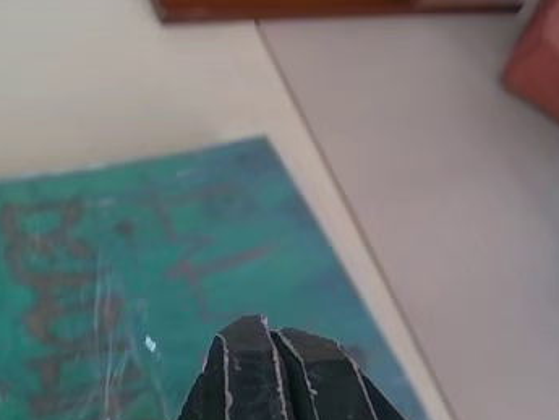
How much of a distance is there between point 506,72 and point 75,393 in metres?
0.372

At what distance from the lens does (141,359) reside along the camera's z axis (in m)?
0.240

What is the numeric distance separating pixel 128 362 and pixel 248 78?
204mm

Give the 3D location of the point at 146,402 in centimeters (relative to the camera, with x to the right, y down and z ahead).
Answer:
(-4.9, 7.1, 23.0)

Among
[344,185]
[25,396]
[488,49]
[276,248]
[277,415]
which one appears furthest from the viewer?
[488,49]

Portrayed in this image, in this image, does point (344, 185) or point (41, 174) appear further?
point (344, 185)

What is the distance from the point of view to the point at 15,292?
238 mm

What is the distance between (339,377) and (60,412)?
6.81 inches

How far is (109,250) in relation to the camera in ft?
0.866

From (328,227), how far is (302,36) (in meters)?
0.145

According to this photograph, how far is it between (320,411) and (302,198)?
250mm

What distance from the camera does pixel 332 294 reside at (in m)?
0.291

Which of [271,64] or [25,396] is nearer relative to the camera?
[25,396]

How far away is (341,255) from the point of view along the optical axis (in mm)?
337

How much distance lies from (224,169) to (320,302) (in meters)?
0.080

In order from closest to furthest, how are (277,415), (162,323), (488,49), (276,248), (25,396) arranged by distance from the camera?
(277,415), (25,396), (162,323), (276,248), (488,49)

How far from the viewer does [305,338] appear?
0.082 meters

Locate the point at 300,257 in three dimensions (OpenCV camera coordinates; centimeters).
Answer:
(1.0, 2.2, 29.6)

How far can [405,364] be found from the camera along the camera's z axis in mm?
312

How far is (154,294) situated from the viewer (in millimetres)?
259

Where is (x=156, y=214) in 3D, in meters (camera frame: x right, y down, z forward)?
(-0.055, 0.002, 0.283)

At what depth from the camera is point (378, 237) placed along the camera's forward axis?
0.352 meters

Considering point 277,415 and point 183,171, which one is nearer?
point 277,415
